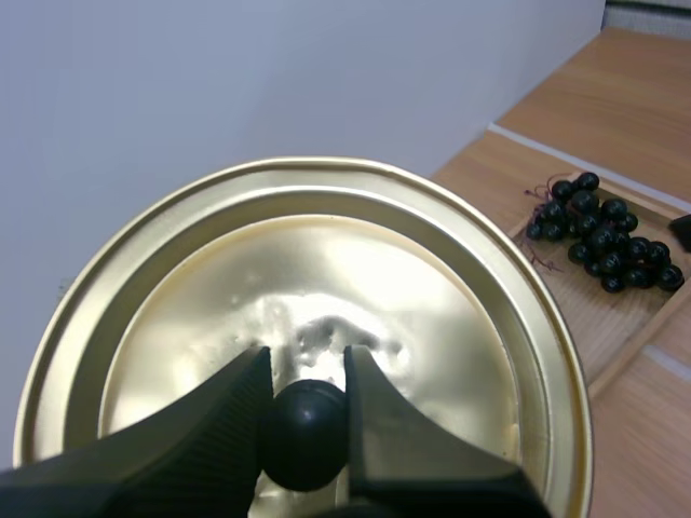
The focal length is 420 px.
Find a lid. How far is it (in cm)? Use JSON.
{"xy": [306, 258], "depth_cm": 15.5}
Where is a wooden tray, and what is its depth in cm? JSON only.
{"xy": [610, 326], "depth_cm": 37.8}
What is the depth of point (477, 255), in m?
0.14
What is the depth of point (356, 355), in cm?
11.6
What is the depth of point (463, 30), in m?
0.46
